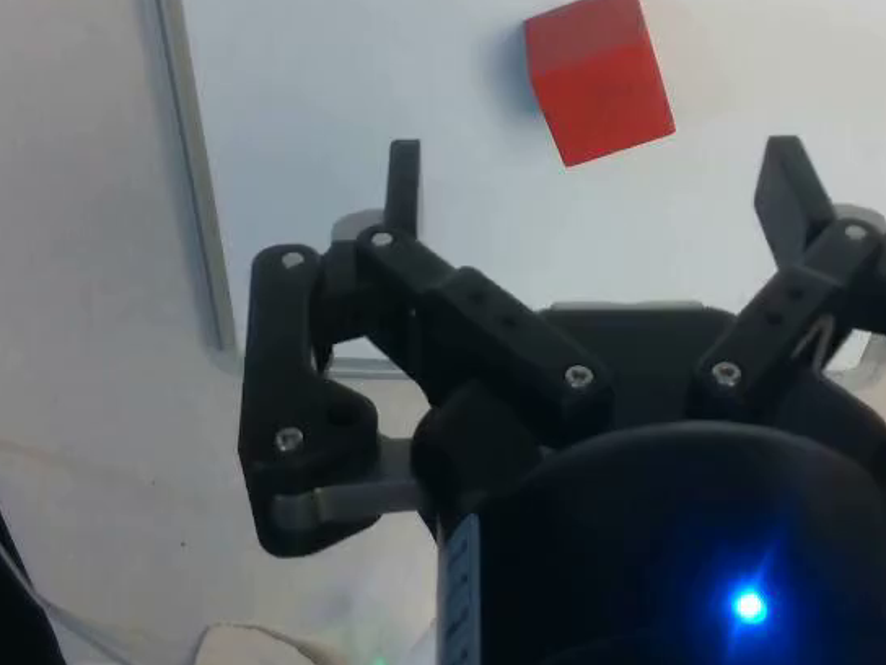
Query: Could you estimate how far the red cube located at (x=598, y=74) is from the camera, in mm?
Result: 390
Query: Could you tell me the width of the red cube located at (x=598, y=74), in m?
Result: 0.049
